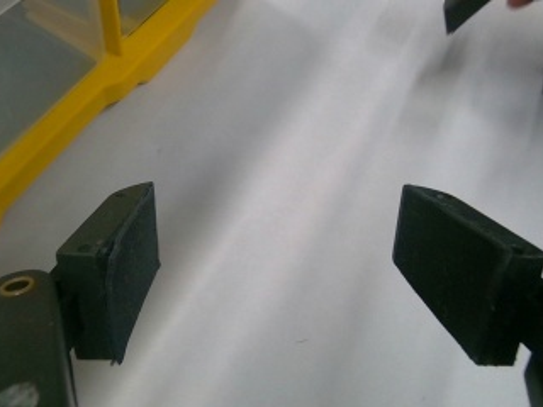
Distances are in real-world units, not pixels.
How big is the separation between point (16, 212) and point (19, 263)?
0.085ft

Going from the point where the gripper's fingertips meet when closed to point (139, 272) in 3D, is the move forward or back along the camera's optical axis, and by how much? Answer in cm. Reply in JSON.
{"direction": "back", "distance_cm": 2.7}

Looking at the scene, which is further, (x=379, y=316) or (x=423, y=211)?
(x=379, y=316)

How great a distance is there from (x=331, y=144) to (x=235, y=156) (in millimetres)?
63

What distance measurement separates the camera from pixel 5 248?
0.159m

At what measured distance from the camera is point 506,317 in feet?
0.251

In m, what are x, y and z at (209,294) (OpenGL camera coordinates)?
(-0.030, -0.044, -0.175)

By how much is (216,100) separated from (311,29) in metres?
0.104

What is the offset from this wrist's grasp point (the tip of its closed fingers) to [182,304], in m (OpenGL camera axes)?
(-0.042, -0.045, -0.058)

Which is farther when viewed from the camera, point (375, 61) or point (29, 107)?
point (375, 61)

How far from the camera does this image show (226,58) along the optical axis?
9.61 inches

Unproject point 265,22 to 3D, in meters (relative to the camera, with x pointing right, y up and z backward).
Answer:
(-0.005, 0.132, -0.269)

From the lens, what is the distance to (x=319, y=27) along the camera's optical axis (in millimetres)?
280

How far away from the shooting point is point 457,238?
0.279 feet

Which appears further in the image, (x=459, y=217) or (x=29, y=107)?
(x=29, y=107)

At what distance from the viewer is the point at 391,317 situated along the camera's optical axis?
7.66 inches

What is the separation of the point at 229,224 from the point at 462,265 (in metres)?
0.127

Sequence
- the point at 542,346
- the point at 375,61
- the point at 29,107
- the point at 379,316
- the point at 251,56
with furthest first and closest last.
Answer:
1. the point at 375,61
2. the point at 251,56
3. the point at 379,316
4. the point at 29,107
5. the point at 542,346

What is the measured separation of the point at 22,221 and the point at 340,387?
6.66 inches

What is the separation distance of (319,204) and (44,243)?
144 millimetres

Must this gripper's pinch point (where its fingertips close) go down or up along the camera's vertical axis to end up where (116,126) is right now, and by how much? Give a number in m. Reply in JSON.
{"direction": "up", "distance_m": 0.046}

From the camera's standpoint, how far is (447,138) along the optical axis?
262mm

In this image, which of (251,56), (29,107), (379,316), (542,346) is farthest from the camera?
(251,56)

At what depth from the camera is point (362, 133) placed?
0.245 metres

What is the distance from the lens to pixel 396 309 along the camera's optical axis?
19.7 cm

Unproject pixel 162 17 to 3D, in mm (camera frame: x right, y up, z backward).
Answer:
(-64, 109, -210)

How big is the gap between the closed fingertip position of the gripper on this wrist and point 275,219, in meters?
0.090
